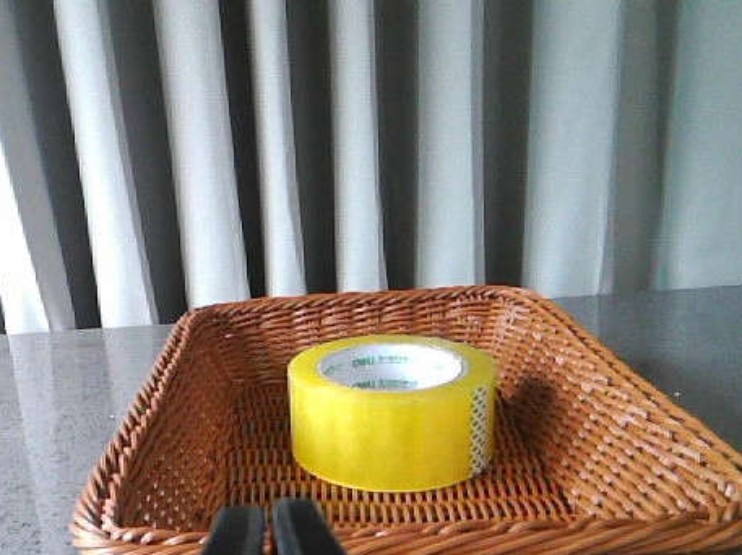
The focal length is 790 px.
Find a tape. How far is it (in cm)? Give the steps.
Location: (392, 414)
Opposite edges: (291, 413), (492, 413)
Span in the image = 492 - 291 = 201 px
True span ≈ 10.4 cm
Depth = focal length × true span / span in the image = 790 × 10.4 / 201 = 40.9 cm
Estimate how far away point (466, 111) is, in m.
0.721
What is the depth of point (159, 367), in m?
0.440
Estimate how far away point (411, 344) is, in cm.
45.9
